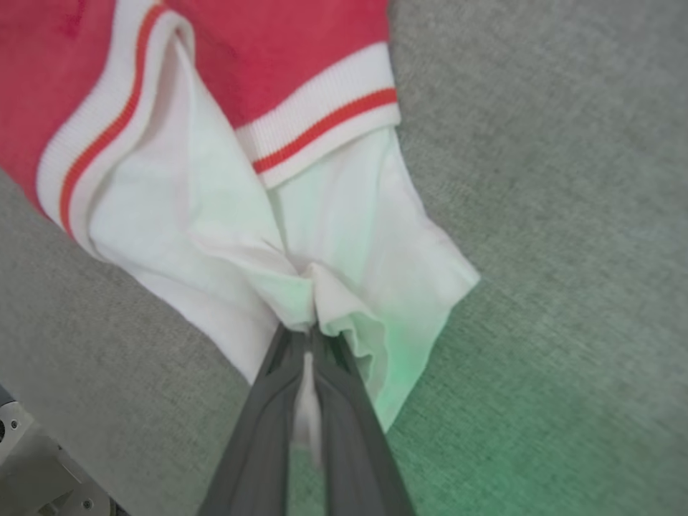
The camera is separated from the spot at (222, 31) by 8.3cm.
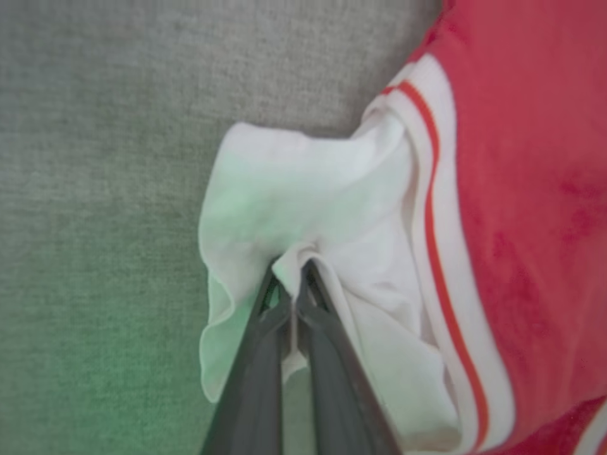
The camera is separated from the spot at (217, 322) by 8.7cm.
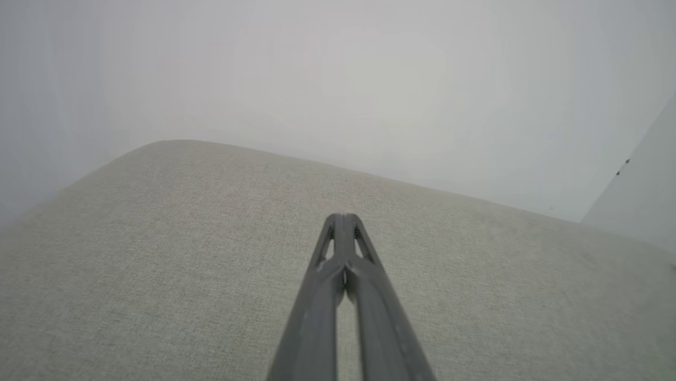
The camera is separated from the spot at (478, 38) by 50.7cm.
